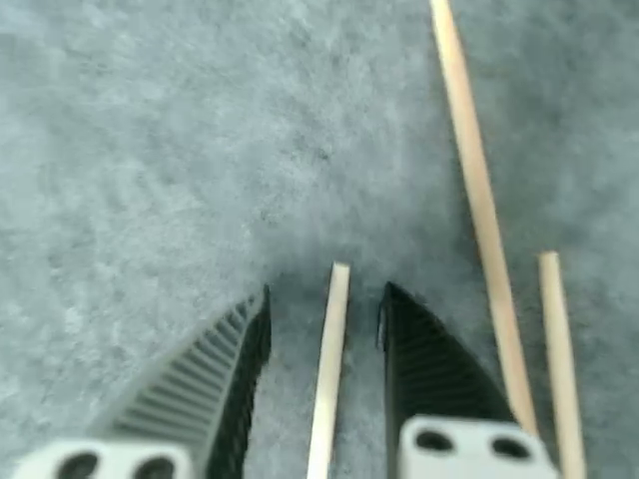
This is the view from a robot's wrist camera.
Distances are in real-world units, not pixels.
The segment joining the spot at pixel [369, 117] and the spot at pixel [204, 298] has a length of 6.7 cm.
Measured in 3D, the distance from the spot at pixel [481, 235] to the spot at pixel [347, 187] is 3.8 cm.
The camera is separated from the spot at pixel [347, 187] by 12.3 cm.
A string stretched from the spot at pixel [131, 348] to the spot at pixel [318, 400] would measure 5.5 cm.
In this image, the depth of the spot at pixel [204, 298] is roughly 12.6 cm.
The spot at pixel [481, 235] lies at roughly 12.2 cm from the camera.
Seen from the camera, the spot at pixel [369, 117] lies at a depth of 12.1 cm.
